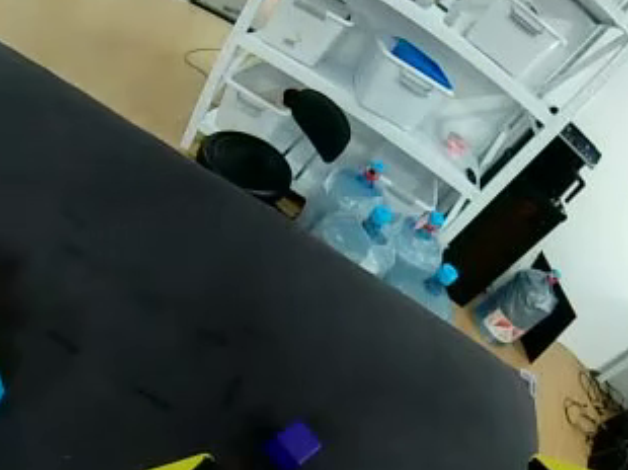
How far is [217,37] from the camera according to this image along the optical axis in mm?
2863

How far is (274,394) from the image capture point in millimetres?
366

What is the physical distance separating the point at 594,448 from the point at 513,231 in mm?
1318

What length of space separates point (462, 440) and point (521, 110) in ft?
5.49

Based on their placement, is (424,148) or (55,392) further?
(424,148)

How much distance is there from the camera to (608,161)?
172.7 centimetres

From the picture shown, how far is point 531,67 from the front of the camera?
1.24 metres

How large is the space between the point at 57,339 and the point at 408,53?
1504 mm

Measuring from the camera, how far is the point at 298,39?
4.779 feet

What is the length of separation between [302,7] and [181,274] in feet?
4.19

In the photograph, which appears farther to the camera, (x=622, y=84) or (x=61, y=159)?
(x=622, y=84)

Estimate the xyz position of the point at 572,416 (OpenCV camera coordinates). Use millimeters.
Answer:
(1380, 948, 1846)

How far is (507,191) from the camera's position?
164.3 centimetres

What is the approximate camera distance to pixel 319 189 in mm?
1466

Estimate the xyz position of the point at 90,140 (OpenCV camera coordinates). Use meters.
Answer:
(-0.279, -0.126, 0.473)

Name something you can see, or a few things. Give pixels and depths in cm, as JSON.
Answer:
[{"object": "purple cube", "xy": [296, 442], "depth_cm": 30.8}]

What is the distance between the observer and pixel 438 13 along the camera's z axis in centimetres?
133.4

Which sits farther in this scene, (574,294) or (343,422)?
(574,294)
